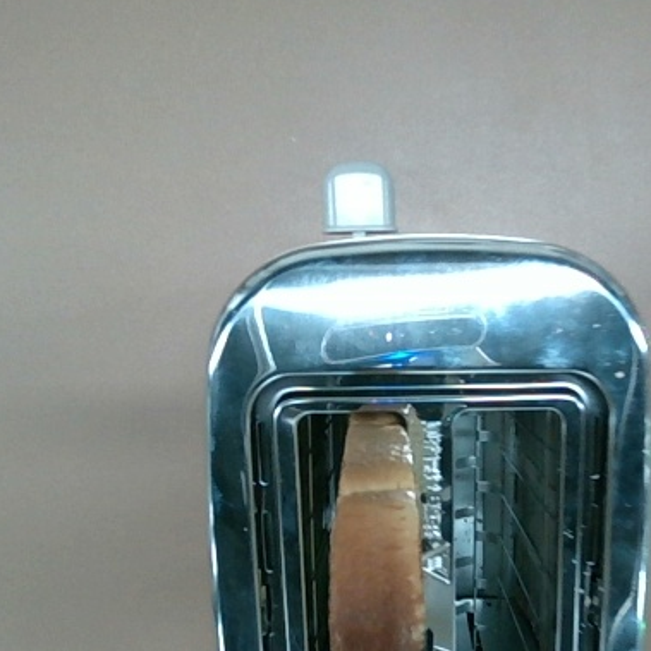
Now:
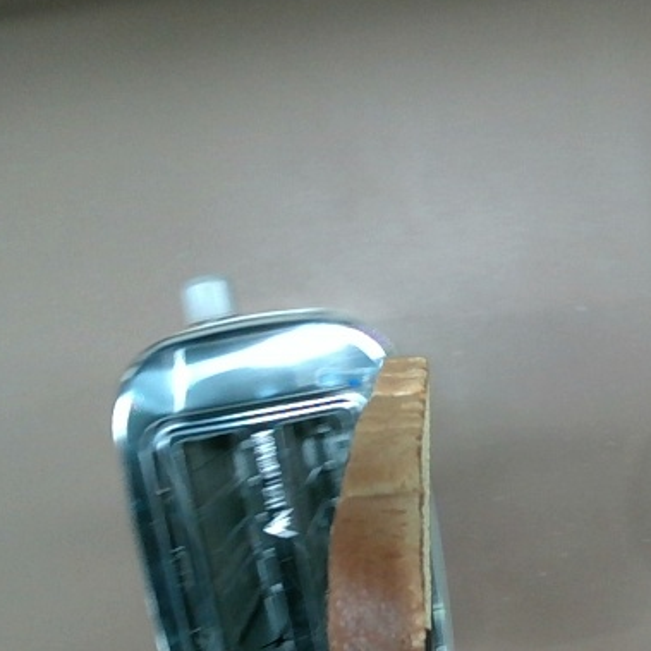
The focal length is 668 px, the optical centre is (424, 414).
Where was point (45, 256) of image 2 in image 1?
[110, 112]
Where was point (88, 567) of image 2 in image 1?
[111, 527]
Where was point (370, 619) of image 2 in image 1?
moved
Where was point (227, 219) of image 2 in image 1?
[360, 100]
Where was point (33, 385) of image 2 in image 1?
[71, 283]
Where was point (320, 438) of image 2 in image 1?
[509, 440]
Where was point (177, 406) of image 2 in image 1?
[307, 358]
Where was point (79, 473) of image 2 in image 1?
[116, 406]
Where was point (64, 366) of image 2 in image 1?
[115, 264]
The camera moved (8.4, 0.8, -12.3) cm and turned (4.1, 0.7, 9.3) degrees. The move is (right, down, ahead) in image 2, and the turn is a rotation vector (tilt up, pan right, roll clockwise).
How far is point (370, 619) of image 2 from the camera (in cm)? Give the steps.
Same point in image 1: it moved, so can't triangulate
Depth by eye ≈ 12.3 cm
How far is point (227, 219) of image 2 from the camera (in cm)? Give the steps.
Same point in image 1: (360, 100)
Lens distortion: small
Corrected for the turn = (360, 100) rotated by (-4.1, -0.7, -9.3) degrees = (309, 170)
Shift in x = 309 - 227 = 82 px
Pixels from centre = 309 - 424 = -115 px
Depth = (focal length × move right - pixels from centre × move ahead) / shift = (668 × 8.4 - (-115) × (-12.3)) / 82 = (5611.2 - 1414.5) / 82 = 4196.7 / 82 = 51.2 cm
